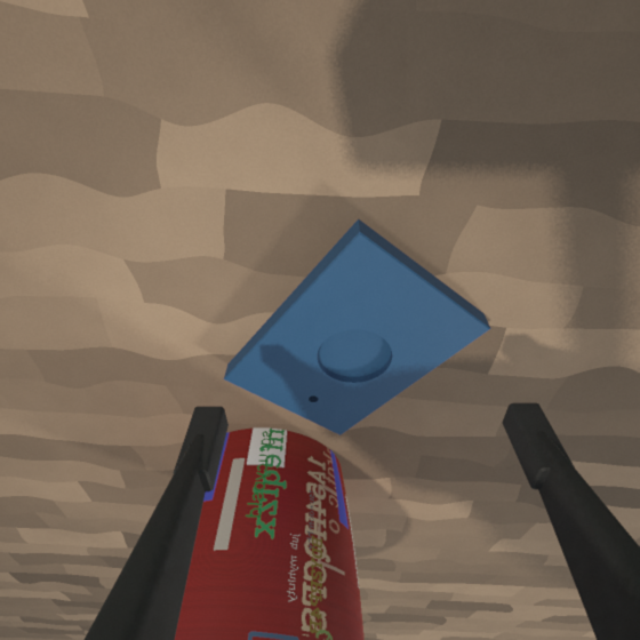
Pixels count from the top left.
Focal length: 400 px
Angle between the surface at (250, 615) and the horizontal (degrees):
88 degrees
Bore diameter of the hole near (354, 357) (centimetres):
2.9cm
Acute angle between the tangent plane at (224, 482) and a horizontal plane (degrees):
83 degrees
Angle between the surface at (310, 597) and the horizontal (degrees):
87 degrees
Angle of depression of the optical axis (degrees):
50 degrees
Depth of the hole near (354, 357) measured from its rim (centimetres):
0.3cm
